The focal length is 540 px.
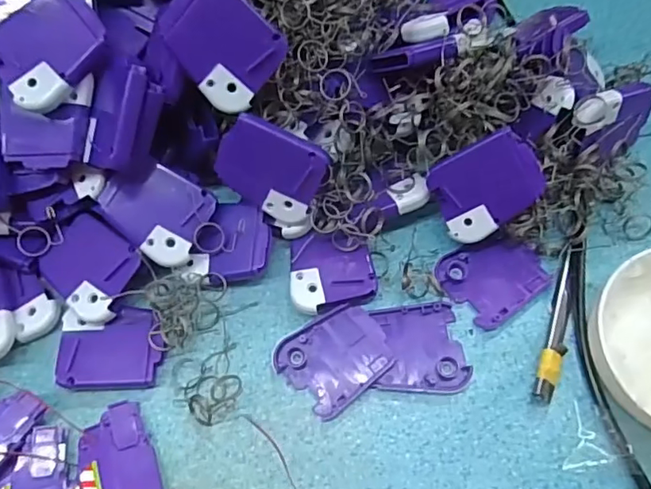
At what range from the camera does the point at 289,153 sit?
30.5 centimetres

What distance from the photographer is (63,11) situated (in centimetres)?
29.7

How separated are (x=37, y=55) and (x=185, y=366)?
193 mm

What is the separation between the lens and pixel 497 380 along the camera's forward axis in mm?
313

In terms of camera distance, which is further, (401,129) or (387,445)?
(401,129)

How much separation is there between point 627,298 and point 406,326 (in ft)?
0.428

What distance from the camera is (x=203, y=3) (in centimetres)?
28.1

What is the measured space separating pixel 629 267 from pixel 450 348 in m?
0.111

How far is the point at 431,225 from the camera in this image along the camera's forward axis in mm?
355

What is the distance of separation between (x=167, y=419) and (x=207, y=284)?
0.082 m

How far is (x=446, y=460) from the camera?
29.9cm

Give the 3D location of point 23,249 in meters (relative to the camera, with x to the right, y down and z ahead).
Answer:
(-0.186, 0.003, 0.331)

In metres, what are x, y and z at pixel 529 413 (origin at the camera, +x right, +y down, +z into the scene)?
(0.116, 0.096, 0.305)

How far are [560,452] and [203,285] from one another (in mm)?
225

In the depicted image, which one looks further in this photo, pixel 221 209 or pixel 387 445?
pixel 221 209

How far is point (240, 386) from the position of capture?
0.318m

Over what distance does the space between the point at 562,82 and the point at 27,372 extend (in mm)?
367

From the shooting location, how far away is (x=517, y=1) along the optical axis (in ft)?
1.383

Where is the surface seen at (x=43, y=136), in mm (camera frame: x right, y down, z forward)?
(-163, -63, 311)

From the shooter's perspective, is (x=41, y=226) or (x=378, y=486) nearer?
(x=378, y=486)

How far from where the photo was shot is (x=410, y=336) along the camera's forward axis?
12.76 inches
